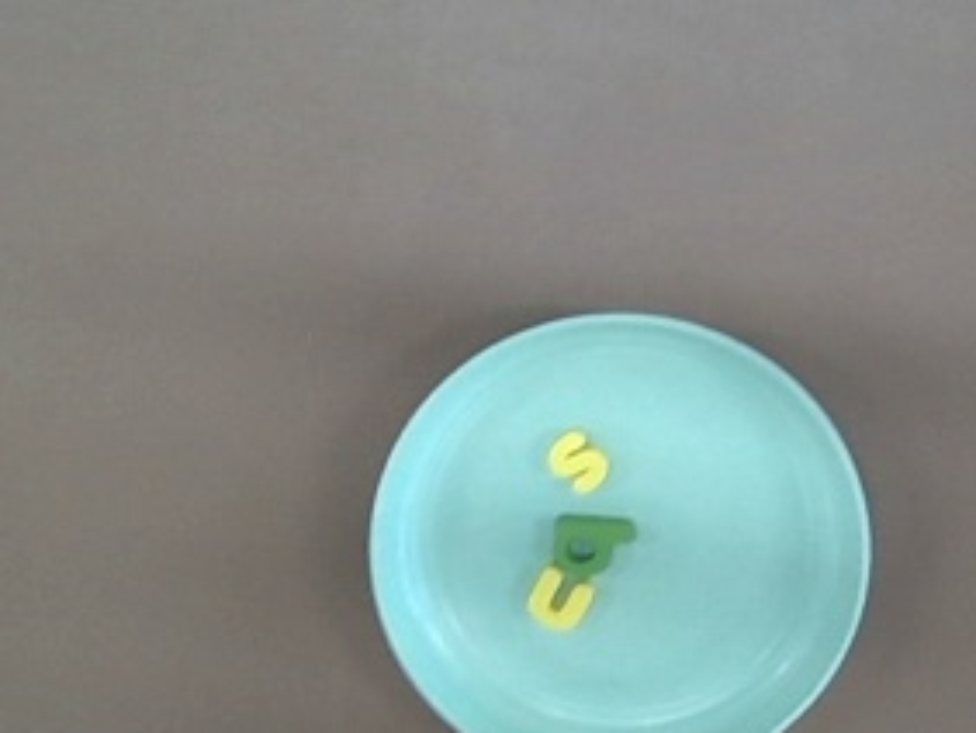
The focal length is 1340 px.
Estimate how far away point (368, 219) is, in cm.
53.0
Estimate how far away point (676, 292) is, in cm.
53.4
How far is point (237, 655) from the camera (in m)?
0.57
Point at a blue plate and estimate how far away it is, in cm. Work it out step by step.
Location: (621, 523)
Endpoints: (372, 551), (870, 551)
Apparent span = 870 - 372 = 498 px
Real span: about 19.8 cm
Distance = focal length * real span / apparent span = 1340 * 19.8 / 498 = 53.3 cm
